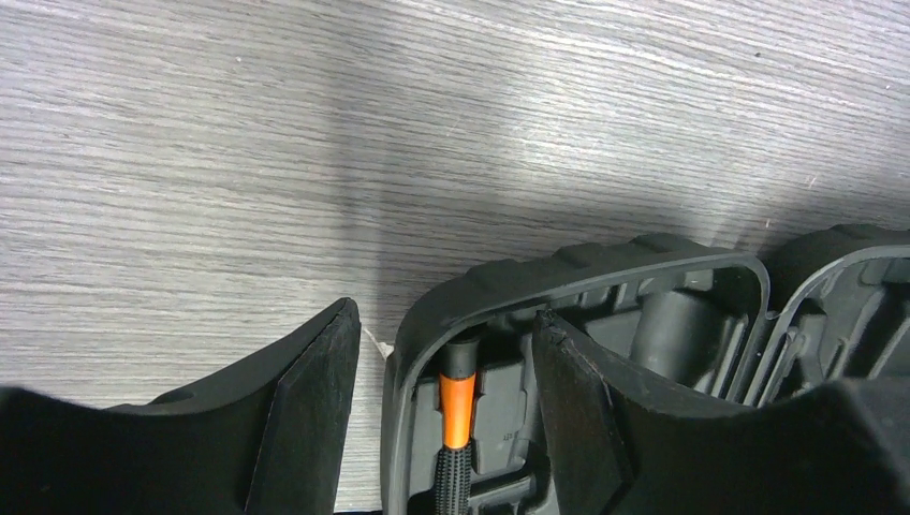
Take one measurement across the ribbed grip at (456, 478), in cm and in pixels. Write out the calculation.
Real size ≈ 1.2 cm
Edges: (435, 478), (469, 479)
Size in pixels = sqrt((469 - 435)^2 + (479 - 478)^2) = 34 px
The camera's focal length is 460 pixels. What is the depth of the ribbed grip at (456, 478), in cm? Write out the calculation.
Depth = focal length * real size / size in pixels = 460 * 1.2 / 34 = 16.2 cm
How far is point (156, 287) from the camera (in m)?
0.155
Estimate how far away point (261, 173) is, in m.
0.145
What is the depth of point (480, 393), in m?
0.151
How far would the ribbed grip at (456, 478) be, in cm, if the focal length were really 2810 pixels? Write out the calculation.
Depth = focal length * real size / size in pixels = 2810 * 1.2 / 34 = 99.2 cm
